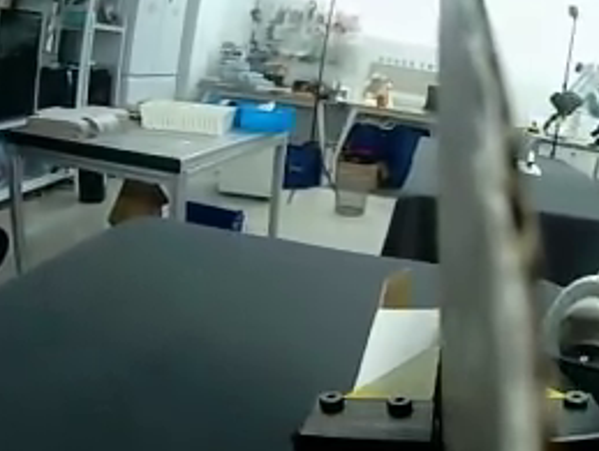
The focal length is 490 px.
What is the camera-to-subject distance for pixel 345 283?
0.633 m

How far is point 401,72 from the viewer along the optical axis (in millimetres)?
4332

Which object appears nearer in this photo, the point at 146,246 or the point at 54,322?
the point at 54,322

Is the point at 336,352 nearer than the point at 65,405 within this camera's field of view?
No

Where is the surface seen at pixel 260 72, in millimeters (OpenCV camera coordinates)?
(-433, -1455, 4608)

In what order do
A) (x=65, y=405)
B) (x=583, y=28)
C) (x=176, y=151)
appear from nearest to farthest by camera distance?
(x=65, y=405)
(x=176, y=151)
(x=583, y=28)

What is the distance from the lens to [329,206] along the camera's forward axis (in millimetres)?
3711

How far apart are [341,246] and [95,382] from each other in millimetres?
2566

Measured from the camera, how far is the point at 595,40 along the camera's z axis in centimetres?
383.3

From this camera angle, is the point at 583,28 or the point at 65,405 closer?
the point at 65,405

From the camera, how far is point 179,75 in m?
4.291

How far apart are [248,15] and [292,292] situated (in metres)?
4.608

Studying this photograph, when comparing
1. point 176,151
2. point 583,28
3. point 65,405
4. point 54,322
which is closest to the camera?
point 65,405

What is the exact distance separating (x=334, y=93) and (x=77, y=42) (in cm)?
233.5

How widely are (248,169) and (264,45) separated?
1483mm

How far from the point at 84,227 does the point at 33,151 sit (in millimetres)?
1360

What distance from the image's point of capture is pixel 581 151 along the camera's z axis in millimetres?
3546

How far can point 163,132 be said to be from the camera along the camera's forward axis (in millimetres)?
1673

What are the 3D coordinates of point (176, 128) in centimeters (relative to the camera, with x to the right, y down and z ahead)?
(-47.3, -34.5, 177.2)

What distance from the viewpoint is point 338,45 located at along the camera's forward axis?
14.692 feet

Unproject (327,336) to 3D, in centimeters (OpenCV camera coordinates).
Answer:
(2.5, 11.5, 50.1)

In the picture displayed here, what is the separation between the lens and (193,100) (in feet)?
14.597

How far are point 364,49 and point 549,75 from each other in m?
1.813
